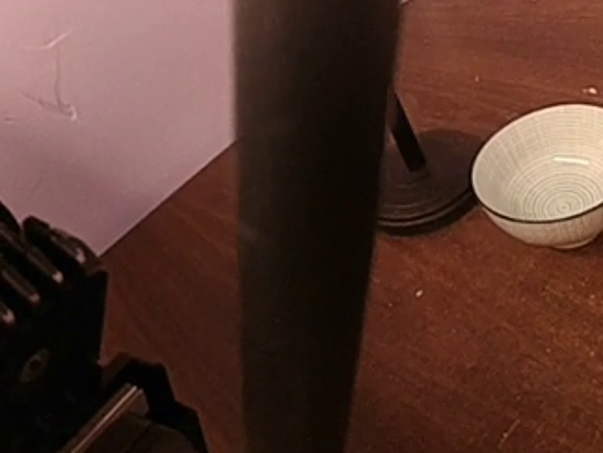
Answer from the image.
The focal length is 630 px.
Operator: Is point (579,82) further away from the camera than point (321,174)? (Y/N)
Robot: Y
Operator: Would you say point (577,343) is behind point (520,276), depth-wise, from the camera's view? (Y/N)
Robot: N
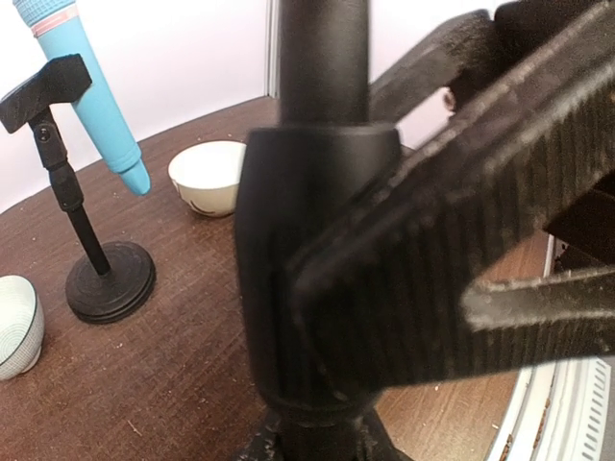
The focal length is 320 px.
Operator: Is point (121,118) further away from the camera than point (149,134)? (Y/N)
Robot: N
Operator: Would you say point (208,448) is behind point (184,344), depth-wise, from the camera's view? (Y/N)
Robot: N
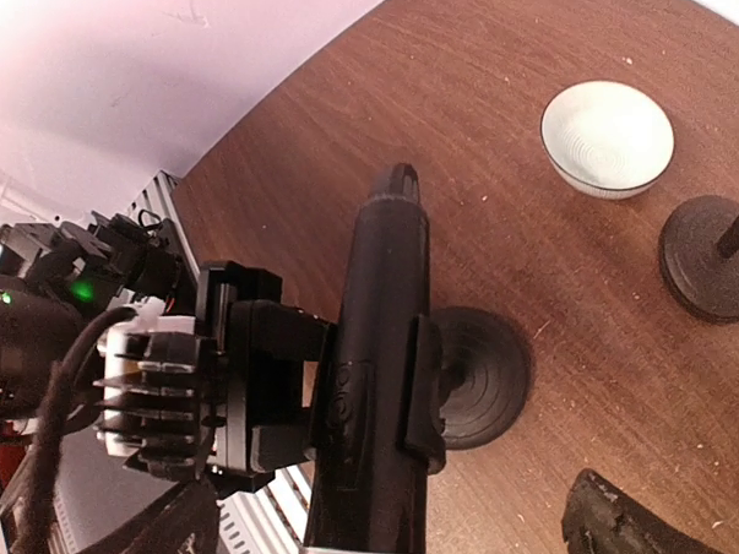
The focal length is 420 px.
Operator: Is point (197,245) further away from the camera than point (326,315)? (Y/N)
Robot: Y
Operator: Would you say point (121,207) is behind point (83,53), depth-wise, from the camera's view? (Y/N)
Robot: Y
